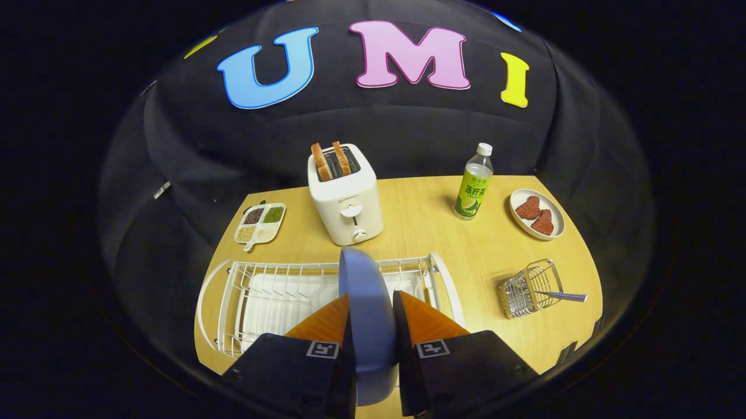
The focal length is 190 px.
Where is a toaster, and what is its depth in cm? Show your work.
Pixel: (345, 195)
Edge pixels: (311, 198), (377, 186)
Span in pixels = sqrt((377 - 311)**2 + (198 - 186)**2) = 67 px
True span ~ 11.3 cm
Depth = focal length * true span / span in pixels = 190 * 11.3 / 67 = 32.0 cm
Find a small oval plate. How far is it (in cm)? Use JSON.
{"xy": [537, 213], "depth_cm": 40.9}
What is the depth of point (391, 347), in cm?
8.2
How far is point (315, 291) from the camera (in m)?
0.323
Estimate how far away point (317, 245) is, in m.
0.414
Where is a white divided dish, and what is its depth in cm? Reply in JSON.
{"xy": [260, 224], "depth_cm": 44.4}
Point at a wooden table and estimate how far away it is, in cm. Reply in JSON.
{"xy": [430, 221], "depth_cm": 46.2}
